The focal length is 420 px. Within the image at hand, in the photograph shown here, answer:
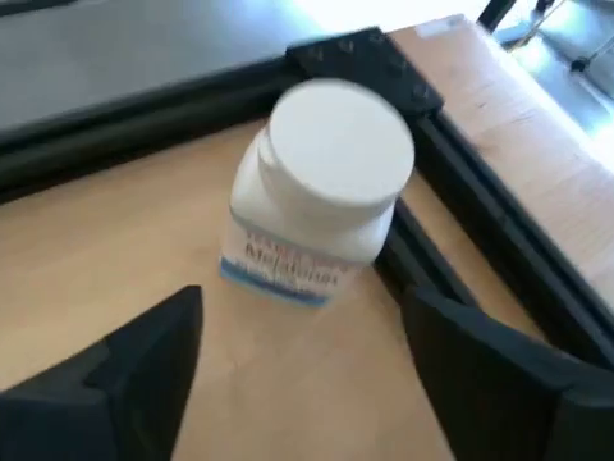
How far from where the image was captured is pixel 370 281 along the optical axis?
0.188 m

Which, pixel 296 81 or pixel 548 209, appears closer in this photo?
pixel 296 81

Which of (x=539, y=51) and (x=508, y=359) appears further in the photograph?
(x=539, y=51)

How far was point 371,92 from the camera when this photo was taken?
0.678 feet

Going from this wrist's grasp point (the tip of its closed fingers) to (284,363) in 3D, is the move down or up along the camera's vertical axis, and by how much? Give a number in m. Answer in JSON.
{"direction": "down", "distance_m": 0.033}

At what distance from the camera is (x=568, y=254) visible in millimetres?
223

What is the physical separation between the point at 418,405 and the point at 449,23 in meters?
0.250

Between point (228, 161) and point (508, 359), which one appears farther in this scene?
point (228, 161)

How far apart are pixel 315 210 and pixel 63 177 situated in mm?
122

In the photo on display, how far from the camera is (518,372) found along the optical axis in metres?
0.069

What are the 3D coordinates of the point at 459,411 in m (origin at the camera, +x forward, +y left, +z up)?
(0.086, -0.030, -0.036)

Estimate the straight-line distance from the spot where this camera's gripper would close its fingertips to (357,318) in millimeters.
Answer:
74

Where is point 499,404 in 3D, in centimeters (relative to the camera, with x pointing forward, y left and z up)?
(7.4, -3.3, -3.0)

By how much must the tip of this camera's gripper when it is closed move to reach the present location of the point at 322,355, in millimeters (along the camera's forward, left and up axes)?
(57, -4, -31)

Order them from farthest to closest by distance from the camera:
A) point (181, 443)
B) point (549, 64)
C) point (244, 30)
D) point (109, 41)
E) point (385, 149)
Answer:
point (549, 64), point (244, 30), point (109, 41), point (181, 443), point (385, 149)

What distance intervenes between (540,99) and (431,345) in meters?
0.245

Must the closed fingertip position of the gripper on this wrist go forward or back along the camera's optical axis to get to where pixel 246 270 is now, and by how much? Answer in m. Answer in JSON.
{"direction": "forward", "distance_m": 0.040}

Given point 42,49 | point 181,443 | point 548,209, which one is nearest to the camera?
point 181,443

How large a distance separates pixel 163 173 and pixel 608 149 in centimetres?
196.9

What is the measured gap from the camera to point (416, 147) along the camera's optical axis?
0.711 feet

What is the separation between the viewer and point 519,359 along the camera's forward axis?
6.9 centimetres

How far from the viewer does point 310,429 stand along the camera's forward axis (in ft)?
0.502

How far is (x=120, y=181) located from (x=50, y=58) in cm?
130.2

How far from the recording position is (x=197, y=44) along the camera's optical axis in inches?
53.55

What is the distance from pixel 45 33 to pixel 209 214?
4.616 feet

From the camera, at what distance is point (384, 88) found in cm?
21.0

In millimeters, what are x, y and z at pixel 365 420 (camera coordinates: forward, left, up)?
(160, -22, -72)
